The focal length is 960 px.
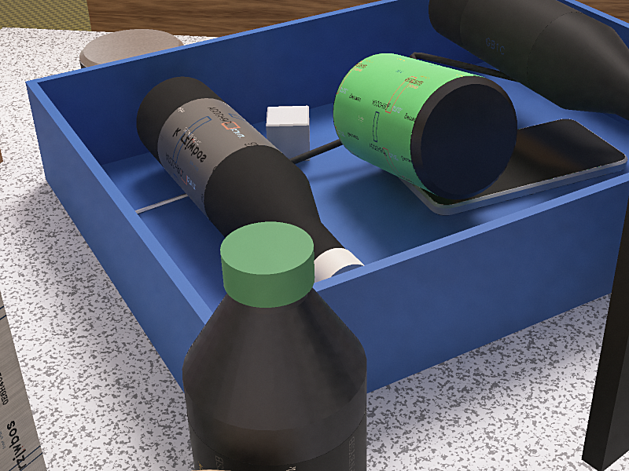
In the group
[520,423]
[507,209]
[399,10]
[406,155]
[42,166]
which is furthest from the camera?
[399,10]

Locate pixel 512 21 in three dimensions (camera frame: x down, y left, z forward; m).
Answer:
(-0.145, -0.133, 0.649)

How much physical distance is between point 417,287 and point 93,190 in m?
0.196

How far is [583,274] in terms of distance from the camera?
20.80 inches

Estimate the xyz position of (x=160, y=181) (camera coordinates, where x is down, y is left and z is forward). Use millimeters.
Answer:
(-37, 106, 663)

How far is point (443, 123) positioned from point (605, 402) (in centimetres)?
27.6

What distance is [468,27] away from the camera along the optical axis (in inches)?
26.88

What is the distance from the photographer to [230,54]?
69.3 centimetres

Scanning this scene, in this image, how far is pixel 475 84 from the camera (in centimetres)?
55.2

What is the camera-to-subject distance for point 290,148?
26.57 inches

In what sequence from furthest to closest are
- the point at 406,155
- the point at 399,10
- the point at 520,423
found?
the point at 399,10
the point at 406,155
the point at 520,423

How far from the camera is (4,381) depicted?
381 millimetres

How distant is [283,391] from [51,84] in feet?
1.301

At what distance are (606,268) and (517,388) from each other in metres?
0.098

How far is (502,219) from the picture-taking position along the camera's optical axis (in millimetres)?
480

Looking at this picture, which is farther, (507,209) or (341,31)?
(341,31)

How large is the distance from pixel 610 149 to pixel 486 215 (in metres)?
0.118

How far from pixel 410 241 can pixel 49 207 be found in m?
0.243

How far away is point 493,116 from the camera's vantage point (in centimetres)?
56.4

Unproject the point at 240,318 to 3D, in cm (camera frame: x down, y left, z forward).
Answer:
(2.7, 2.4, 31.1)

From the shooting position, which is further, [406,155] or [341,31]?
[341,31]

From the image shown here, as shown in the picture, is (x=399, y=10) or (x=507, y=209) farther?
(x=399, y=10)

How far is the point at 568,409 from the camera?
473 millimetres
